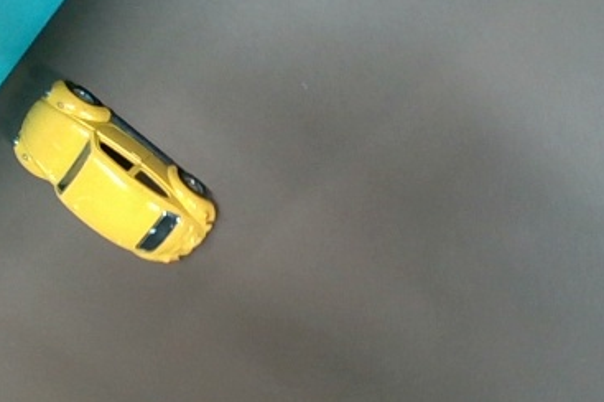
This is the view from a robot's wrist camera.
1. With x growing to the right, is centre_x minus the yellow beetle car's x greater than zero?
yes
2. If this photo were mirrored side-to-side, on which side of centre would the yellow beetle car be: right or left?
right
